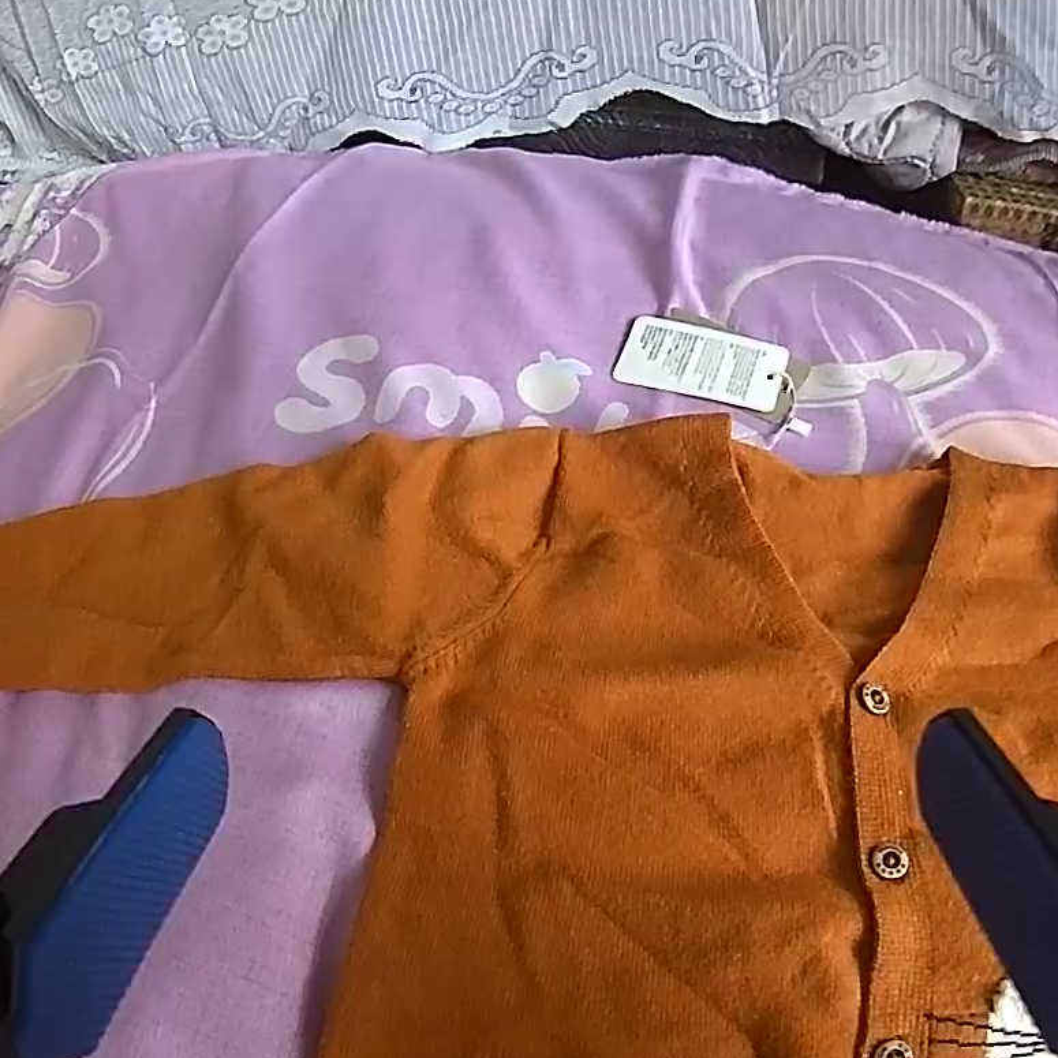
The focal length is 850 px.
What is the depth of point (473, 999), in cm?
20.9
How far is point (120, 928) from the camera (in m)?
0.076
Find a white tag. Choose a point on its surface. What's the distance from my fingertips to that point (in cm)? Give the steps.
Where the fingertips would meet: at (566, 707), depth ≈ 13.1 cm
White tag: at (701, 367), depth ≈ 42.5 cm
Forward = object depth − fingertip depth = 42.5 − 13.1 = 29.4 cm
Right of the fingertips ≈ 6.8 cm
Down from the fingertips ≈ -9.6 cm
Total distance = √(forward² + right² + down²) = √(29.4² + 6.8² + (-9.6)²) = 31.7 cm
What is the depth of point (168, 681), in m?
0.276
